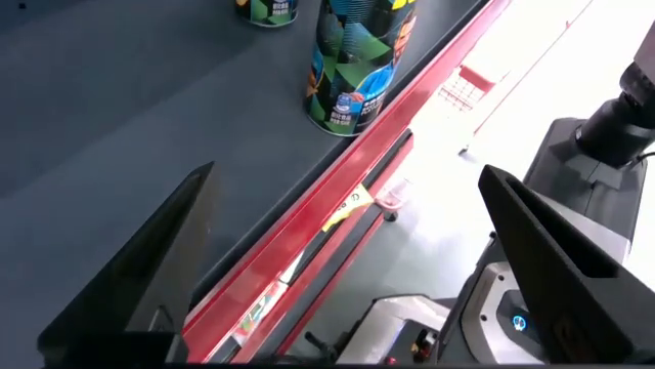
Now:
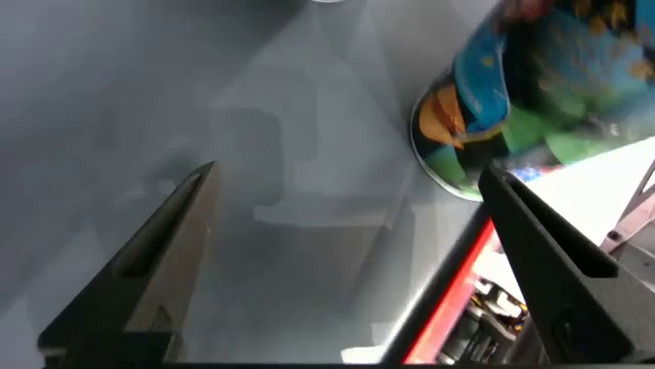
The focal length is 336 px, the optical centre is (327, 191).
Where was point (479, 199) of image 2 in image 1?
[343, 134]
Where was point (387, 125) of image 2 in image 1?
[291, 95]
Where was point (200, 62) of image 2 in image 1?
[191, 60]
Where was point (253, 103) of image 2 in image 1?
[218, 80]
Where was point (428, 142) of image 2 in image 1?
[310, 98]
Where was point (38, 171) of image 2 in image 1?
[92, 100]
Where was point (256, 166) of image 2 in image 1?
[215, 107]
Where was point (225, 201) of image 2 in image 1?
[195, 121]
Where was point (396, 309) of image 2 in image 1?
[287, 178]
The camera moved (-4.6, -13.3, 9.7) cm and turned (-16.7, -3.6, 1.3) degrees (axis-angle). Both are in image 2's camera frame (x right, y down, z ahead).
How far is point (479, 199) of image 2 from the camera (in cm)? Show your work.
In image 1: (343, 134)
Lens distortion: small
Corrected for the turn = (343, 134) rotated by (16.7, 3.6, -1.3) degrees = (364, 23)
Parallax in y = 23 − 199 = -176 px
Pixels from centre = 23 − 191 = -168 px
Depth = (focal length × move down − pixels from centre × move ahead) ÷ parallax = (336 × (-13.3) − (-168) × 9.7) ÷ (-176) = (-4468.8 − (-1629.6)) ÷ (-176) = -2839.2 ÷ (-176) = 16.1 cm
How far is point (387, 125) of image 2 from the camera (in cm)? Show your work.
In image 1: (291, 95)
Lens distortion: small
Corrected for the turn = (291, 95) rotated by (16.7, 3.6, -1.3) degrees = (305, -23)
Parallax in y = -23 − 125 = -148 px
Pixels from centre = -23 − 191 = -214 px
Depth = (focal length × move down − pixels from centre × move ahead) ÷ parallax = (336 × (-13.3) − (-214) × 9.7) ÷ (-148) = (-4468.8 − (-2075.8)) ÷ (-148) = -2393 ÷ (-148) = 16.2 cm
